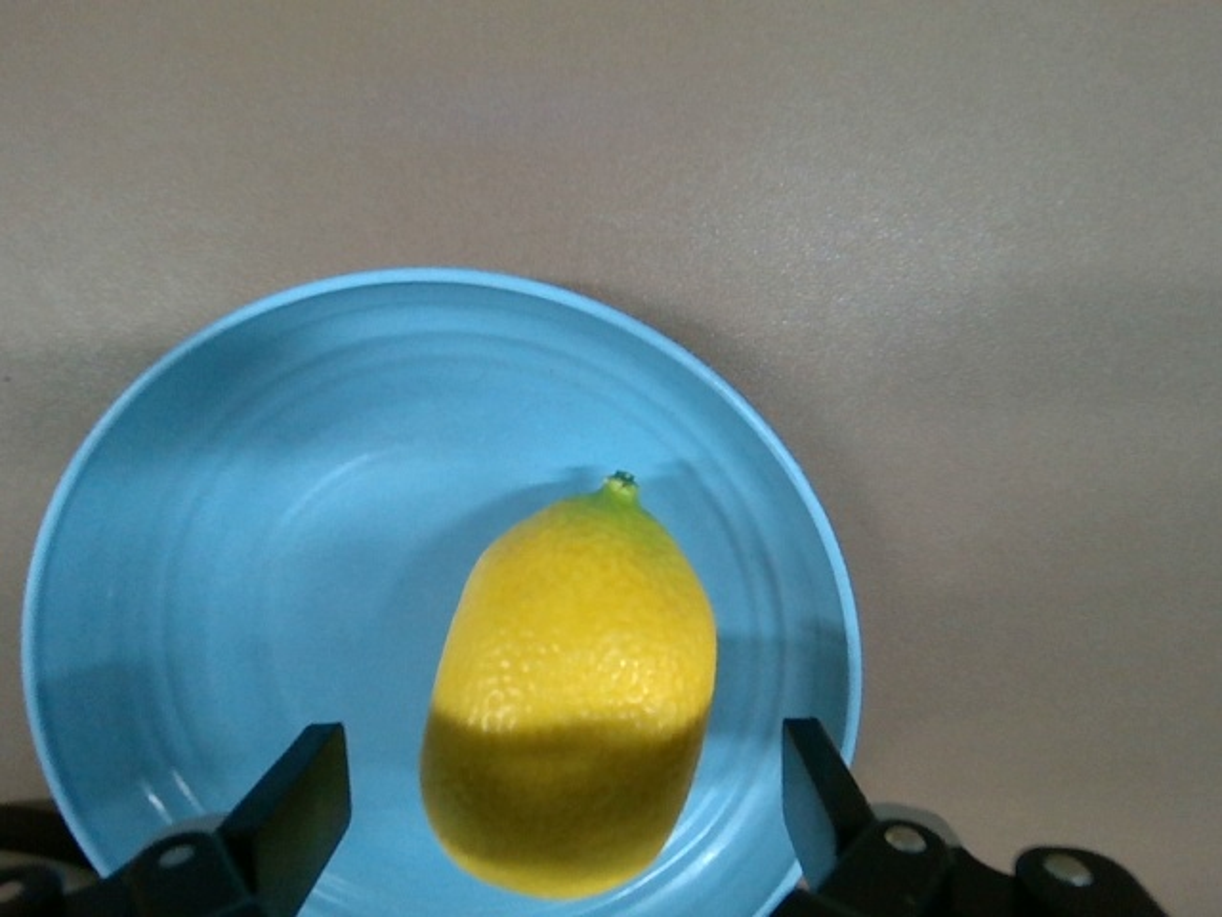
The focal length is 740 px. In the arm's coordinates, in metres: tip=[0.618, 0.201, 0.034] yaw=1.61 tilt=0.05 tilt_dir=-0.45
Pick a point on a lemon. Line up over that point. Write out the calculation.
Lemon: pixel (579, 660)
Spot straight below the gripper: (566, 730)
Error right in the picture ~ 0.004 m
Error up in the picture ~ 0.027 m
Picture right, in the arm's axes = (cos(yaw), sin(yaw)) = (cos(1.61), sin(1.61)) = (-0.039, 0.999)
Picture up, in the arm's axes = (-sin(yaw), cos(yaw)) = (-0.999, -0.039)
Move = error right * picture right + error up * picture up = 0.004 * (-0.039, 0.999) + 0.027 * (-0.999, -0.039) = (-0.027, 0.003) m
Target = tip + move = (0.618, 0.201) + (-0.027, 0.003) = (0.591, 0.204) m
Distance to move = sqrt((-0.027)**2 + 0.003**2) = 0.027 m
Lined up before moving (within 0.02 m)? 0.027 >= 0.02, so no
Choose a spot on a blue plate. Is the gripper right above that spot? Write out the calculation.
Blue plate: pixel (270, 526)
Spot straight below the gripper: (566, 730)
Error right in the picture ~ -0.077 m
Error up in the picture ~ 0.040 m
Picture right, in the arm's axes = (cos(yaw), sin(yaw)) = (cos(1.61), sin(1.61)) = (-0.039, 0.999)
Picture up, in the arm's axes = (-sin(yaw), cos(yaw)) = (-0.999, -0.039)
Move = error right * picture right + error up * picture up = -0.077 * (-0.039, 0.999) + 0.040 * (-0.999, -0.039) = (-0.037, -0.078) m
Target = tip + move = (0.618, 0.201) + (-0.037, -0.078) = (0.581, 0.123) m
Distance to move = sqrt((-0.037)**2 + (-0.078)**2) = 0.086 m
Lined up (within 0.02 m)? 0.086 >= 0.02, so no
